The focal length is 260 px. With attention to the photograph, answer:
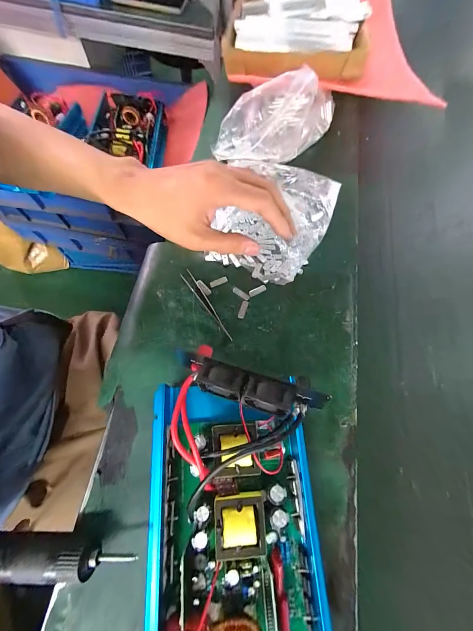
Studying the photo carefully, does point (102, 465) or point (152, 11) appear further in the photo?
point (152, 11)

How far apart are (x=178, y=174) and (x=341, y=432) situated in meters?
0.316

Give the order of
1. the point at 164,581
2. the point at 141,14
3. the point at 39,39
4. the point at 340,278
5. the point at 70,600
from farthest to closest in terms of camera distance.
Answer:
1. the point at 39,39
2. the point at 141,14
3. the point at 340,278
4. the point at 70,600
5. the point at 164,581

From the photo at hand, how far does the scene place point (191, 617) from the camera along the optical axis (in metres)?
0.211

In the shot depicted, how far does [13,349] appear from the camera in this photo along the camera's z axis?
34.9 centimetres

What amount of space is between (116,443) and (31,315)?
0.238 meters

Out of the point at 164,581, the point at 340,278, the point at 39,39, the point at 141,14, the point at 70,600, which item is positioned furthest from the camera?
the point at 39,39

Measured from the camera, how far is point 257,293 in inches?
13.99

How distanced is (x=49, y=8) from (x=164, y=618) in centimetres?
108.6

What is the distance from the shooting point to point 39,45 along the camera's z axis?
66.6 cm

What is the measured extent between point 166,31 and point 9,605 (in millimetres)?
1550

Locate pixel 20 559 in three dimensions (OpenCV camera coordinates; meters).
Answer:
(-0.192, 0.216, 0.228)

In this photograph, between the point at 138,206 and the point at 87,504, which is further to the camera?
the point at 87,504

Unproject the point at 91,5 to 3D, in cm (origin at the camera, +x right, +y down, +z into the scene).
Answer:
(-32.4, -69.7, 57.5)

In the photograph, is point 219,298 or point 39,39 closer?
point 219,298

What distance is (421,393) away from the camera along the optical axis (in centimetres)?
48.7

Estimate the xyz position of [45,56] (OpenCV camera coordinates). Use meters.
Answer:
(-0.515, -0.700, 0.690)

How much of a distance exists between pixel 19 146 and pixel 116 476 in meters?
0.344

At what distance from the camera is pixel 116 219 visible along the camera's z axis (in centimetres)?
65.5

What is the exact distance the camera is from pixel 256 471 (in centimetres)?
24.2

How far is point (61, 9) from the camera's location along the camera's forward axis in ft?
1.906

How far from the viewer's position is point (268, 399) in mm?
207

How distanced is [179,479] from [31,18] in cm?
103.5
